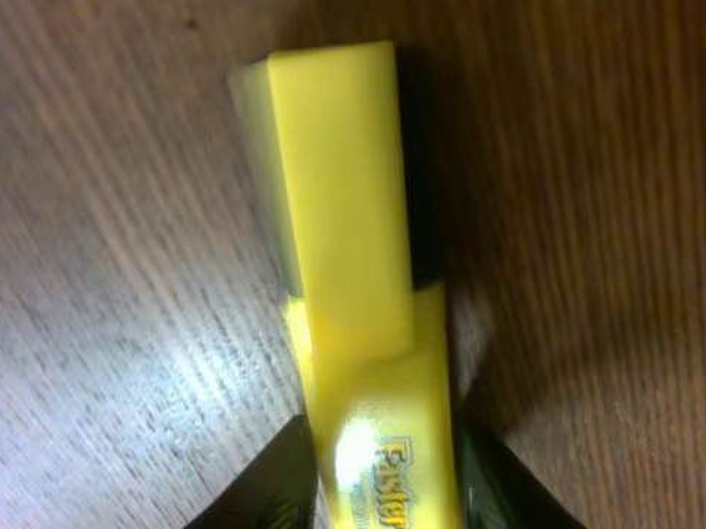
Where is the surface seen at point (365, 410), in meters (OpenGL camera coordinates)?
(0.002, -0.023, -0.076)

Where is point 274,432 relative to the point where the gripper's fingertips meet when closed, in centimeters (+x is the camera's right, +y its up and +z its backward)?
(-2.3, 0.0, -0.6)

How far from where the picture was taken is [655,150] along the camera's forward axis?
0.072 metres

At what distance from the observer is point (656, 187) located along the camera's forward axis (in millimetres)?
73

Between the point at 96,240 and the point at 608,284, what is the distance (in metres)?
0.091

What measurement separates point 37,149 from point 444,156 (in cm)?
6.7

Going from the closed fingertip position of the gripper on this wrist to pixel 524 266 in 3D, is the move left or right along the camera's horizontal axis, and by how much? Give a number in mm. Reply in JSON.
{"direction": "right", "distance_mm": 23}

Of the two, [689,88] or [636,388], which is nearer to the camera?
[689,88]

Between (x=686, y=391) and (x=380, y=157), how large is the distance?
0.251 ft

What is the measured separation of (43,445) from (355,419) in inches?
2.96

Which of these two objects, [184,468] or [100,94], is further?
[184,468]

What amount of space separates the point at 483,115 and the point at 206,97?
43 millimetres

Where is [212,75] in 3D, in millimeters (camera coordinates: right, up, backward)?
(-21, 29, -75)

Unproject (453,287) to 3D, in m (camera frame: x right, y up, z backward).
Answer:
(0.018, -0.004, -0.084)

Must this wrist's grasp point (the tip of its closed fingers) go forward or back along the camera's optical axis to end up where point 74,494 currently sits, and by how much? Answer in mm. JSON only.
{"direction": "forward", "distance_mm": 18}

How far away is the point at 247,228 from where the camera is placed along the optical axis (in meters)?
0.084

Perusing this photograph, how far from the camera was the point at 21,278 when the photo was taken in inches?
3.63

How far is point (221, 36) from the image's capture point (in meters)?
0.073

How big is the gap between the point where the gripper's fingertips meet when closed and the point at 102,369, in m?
0.058

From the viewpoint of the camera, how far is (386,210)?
0.065 metres

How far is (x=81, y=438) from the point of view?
10.6cm

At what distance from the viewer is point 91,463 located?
4.27 inches

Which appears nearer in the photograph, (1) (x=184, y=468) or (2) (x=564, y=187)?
(2) (x=564, y=187)

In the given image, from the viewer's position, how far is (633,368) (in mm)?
86
